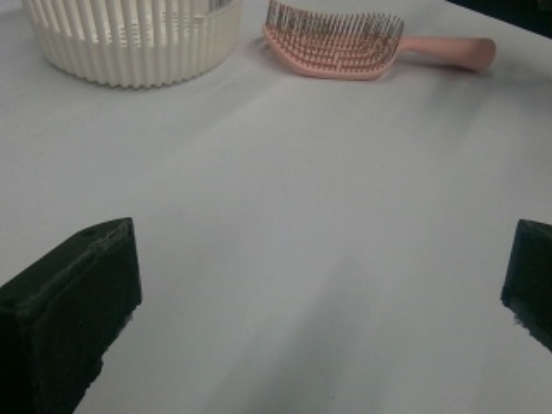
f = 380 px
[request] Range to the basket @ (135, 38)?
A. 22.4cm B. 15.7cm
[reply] A. 22.4cm
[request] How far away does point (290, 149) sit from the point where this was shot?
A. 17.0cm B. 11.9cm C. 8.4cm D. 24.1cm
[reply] D. 24.1cm
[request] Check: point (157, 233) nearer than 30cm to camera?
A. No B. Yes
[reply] B. Yes
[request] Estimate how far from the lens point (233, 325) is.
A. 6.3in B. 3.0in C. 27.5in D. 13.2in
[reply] A. 6.3in
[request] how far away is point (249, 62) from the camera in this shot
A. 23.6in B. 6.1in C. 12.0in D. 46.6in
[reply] C. 12.0in
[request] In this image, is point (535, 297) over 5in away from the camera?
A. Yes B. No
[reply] B. No
